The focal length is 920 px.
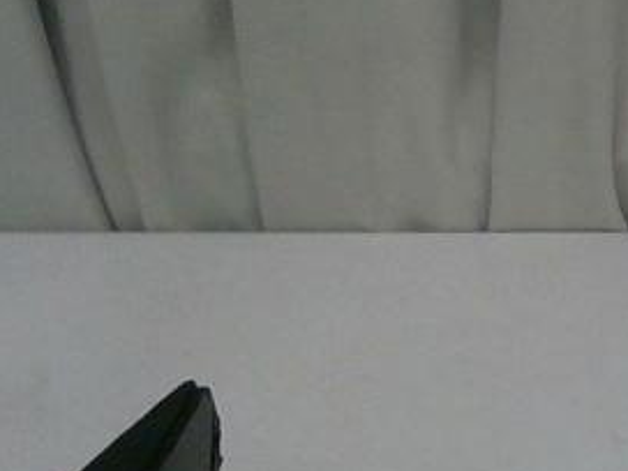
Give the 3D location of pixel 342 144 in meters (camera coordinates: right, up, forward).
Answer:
(0.018, 0.054, 0.546)

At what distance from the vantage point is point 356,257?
0.57 m

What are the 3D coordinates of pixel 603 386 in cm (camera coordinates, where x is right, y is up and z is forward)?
(14.8, -7.8, 46.0)

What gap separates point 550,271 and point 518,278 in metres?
0.02

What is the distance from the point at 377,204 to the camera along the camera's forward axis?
57.7cm

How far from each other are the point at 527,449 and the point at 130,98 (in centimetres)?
29.7

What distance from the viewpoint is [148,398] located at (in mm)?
495

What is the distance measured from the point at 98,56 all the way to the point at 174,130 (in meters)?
0.06

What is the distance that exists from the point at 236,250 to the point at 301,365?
0.12 metres

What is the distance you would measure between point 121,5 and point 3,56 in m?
0.08

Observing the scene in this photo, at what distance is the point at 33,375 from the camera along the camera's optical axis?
522 millimetres

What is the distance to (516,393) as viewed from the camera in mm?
463

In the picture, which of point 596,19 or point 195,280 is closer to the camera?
point 596,19

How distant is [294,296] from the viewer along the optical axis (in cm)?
54.9

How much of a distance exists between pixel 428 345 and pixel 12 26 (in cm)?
28.7

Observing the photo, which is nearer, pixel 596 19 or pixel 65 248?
pixel 596 19

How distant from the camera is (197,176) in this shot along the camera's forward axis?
1.942 ft

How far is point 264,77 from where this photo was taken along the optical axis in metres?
0.52

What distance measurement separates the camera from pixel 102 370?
516 mm

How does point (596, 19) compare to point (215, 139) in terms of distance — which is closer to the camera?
point (596, 19)

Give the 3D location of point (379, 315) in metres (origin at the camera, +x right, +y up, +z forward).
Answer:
(0.038, -0.045, 0.528)
